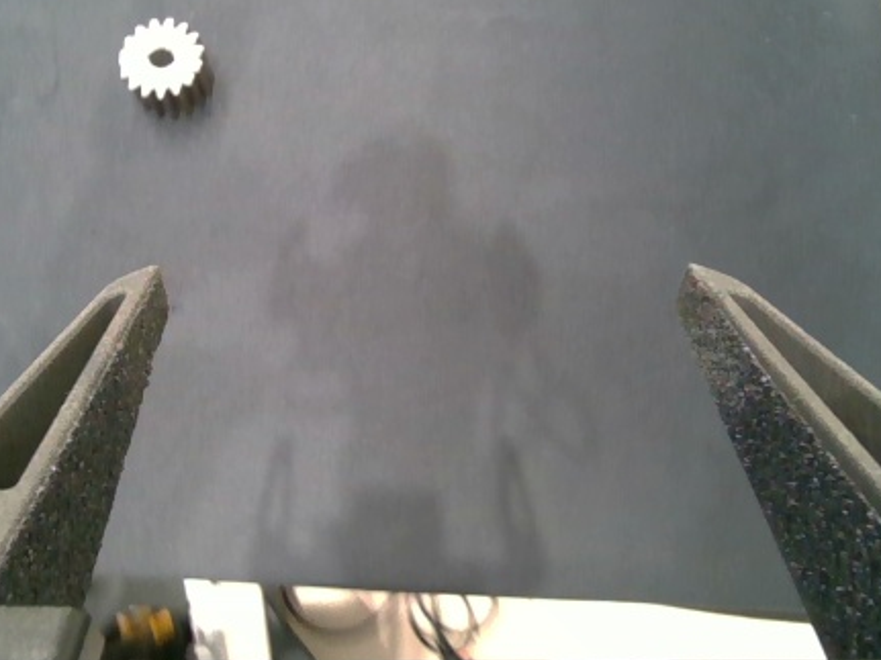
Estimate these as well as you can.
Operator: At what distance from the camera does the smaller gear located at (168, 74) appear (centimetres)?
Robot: 33.2 centimetres.
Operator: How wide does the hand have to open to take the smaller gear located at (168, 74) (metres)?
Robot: 0.041 metres.
